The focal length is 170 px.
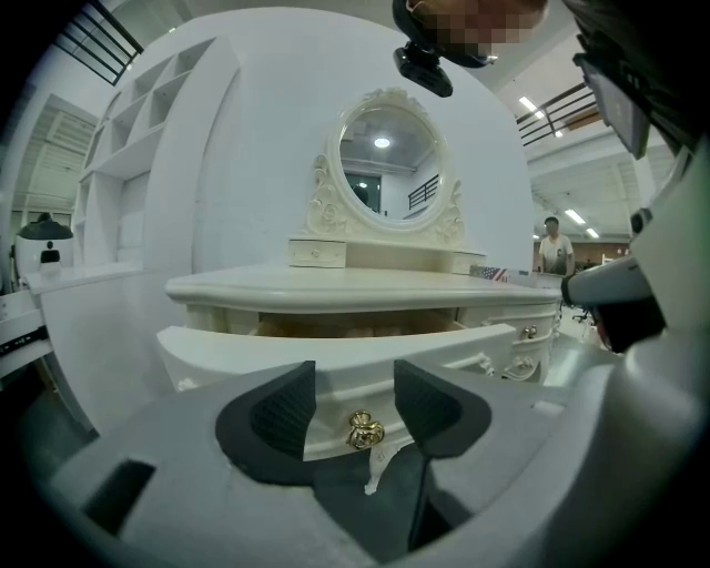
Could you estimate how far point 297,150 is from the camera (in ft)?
1.766

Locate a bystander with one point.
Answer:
[553, 246]

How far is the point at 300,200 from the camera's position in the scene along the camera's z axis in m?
0.571

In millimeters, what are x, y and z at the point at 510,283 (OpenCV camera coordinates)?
(397, 3, 343)

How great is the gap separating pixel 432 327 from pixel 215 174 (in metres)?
0.924

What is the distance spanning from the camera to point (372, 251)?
1.787 ft

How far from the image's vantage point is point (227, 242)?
55.6 cm

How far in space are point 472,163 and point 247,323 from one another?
1.081 meters

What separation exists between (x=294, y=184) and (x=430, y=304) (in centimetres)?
61.8

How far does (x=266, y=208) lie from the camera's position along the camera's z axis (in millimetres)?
559

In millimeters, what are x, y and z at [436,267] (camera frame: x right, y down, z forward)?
(311, -55, 615)

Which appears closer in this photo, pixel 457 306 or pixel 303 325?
pixel 457 306

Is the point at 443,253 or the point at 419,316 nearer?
the point at 419,316

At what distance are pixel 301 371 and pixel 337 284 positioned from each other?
0.508ft

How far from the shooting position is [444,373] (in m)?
0.069

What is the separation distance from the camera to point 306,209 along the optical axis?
0.577m

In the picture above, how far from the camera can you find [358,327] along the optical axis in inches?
11.54

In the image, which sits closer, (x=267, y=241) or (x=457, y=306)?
(x=457, y=306)
